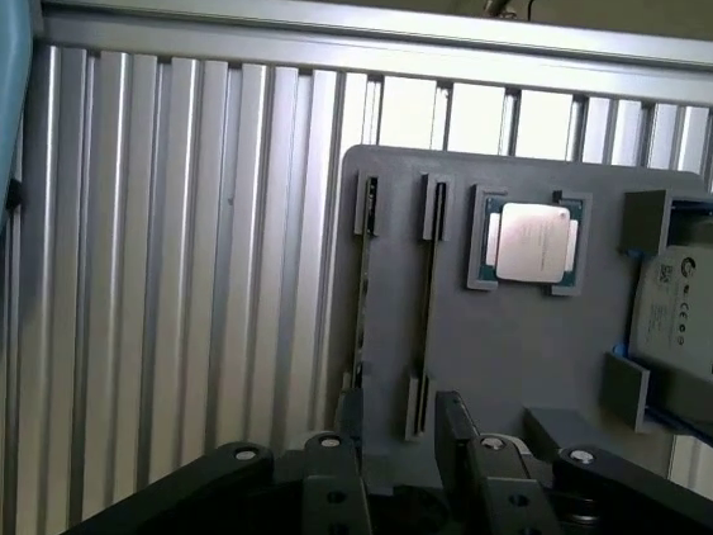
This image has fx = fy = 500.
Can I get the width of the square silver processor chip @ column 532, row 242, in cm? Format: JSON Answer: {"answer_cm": 3.9}
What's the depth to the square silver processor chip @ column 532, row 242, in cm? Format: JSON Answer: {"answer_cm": 27.1}
